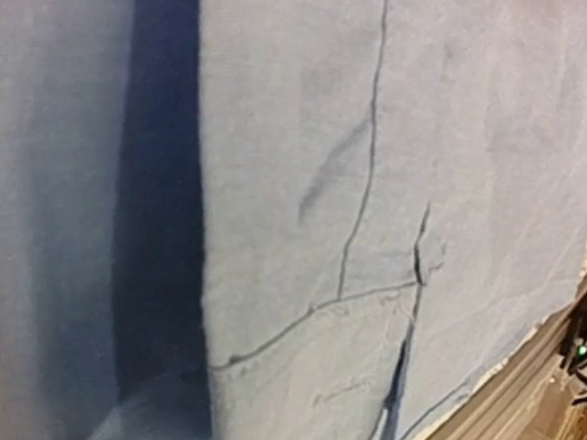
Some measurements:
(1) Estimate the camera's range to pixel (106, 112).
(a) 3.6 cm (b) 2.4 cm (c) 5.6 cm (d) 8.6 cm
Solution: d
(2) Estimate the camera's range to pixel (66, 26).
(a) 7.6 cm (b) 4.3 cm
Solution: a
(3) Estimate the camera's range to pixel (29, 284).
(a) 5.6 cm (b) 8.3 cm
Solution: b
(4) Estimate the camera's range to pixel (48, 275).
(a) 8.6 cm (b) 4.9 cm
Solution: a
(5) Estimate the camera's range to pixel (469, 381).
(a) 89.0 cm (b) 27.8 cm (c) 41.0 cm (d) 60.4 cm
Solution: b
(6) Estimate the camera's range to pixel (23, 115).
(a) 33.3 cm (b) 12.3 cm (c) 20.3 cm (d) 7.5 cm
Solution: d
